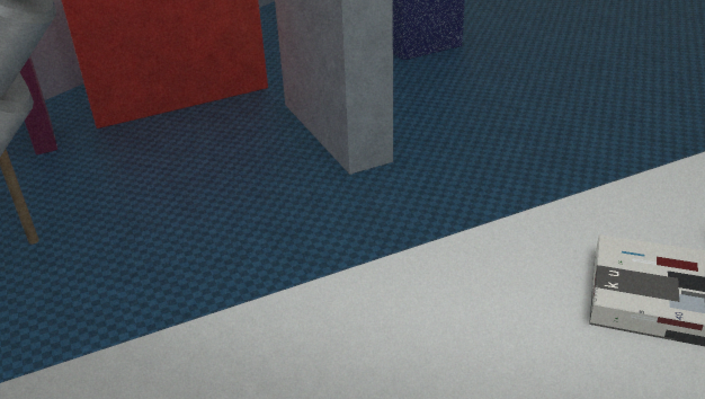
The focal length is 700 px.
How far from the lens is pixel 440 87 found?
102.79 inches

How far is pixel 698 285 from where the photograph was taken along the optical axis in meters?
0.559

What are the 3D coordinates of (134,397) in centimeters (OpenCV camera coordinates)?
(-16.2, 14.7, 50.9)

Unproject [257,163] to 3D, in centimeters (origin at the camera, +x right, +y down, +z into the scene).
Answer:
(-30.4, -11.3, 220.2)

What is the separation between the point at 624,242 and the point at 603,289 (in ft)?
0.222

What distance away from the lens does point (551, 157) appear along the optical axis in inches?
85.26

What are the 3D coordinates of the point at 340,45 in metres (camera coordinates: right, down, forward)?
(-0.034, -0.421, 1.912)

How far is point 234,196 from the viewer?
2.049 metres

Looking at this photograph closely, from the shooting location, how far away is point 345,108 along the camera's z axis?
2009mm

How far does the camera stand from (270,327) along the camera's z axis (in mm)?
566

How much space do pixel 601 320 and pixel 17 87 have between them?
1.459 feet

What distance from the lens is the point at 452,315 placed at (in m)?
0.572

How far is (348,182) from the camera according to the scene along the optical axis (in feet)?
6.865

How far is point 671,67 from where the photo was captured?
266.8 cm
